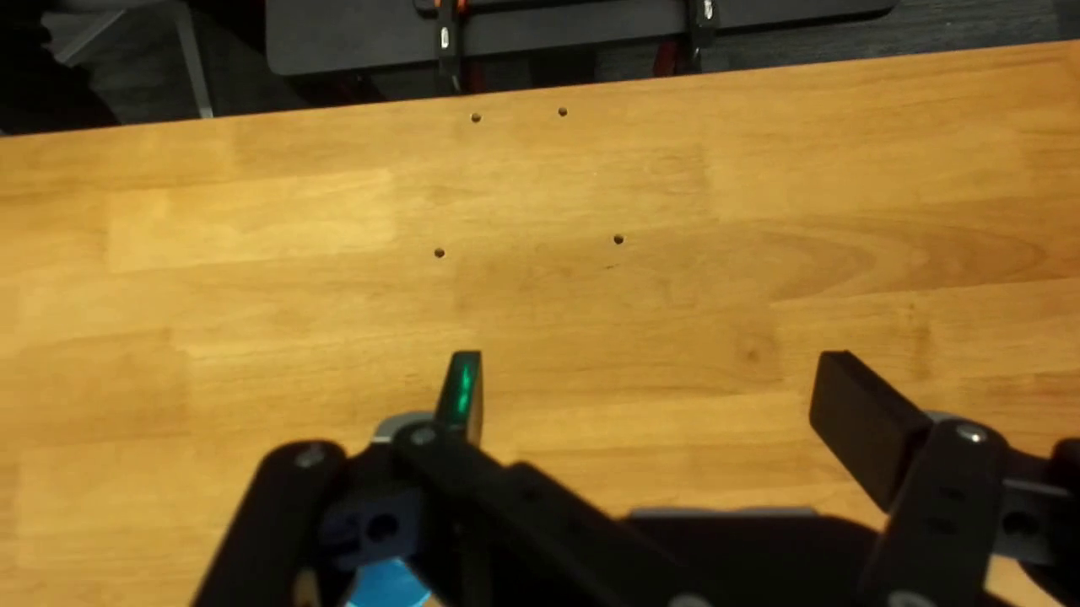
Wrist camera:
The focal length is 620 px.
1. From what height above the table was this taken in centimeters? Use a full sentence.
The lens's height over the table is 53.1 centimeters.
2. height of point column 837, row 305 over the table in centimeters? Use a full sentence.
Relative to the table, the height of point column 837, row 305 is 0.0 centimeters.
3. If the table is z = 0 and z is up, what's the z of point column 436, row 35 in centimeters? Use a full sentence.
Measured up from the table, point column 436, row 35 is at 3.2 centimeters.
